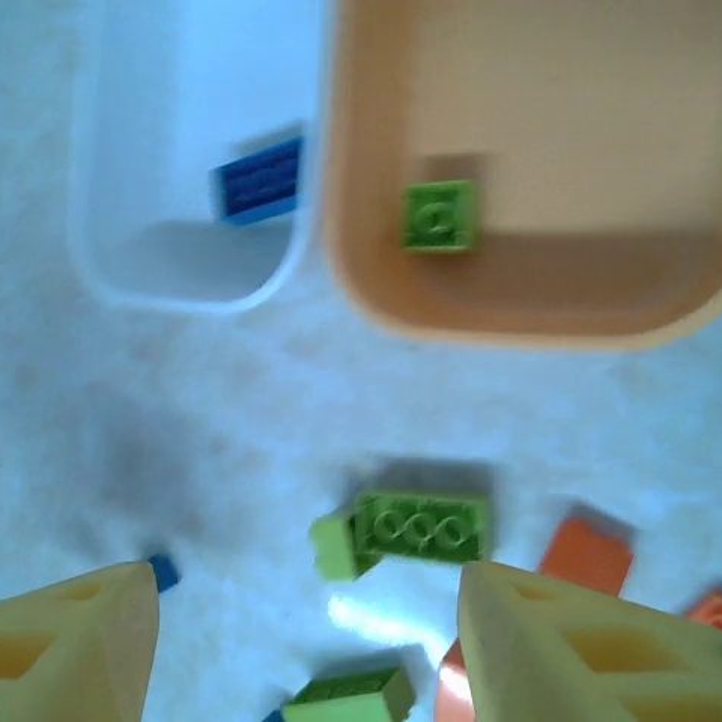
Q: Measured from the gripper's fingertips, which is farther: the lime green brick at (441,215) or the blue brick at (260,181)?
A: The blue brick
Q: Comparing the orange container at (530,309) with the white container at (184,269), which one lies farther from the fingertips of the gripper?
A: The white container
